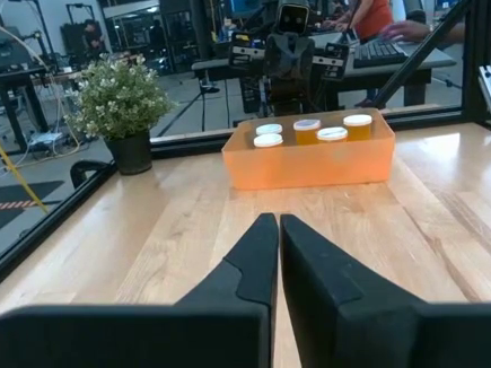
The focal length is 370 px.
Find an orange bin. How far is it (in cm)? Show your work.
Position in the image: (291, 165)
Endpoints: (224, 157), (394, 143)
Apparent size = √((394 - 224)² + (157 - 143)²) = 171 px
True size ≈ 24.1 cm
Distance = focal length · true size / apparent size = 370 · 24.1 / 171 = 52.1 cm
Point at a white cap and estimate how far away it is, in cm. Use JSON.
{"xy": [269, 140], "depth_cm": 56.8}
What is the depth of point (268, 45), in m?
0.53
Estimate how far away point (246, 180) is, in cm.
55.9
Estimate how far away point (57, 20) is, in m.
4.23
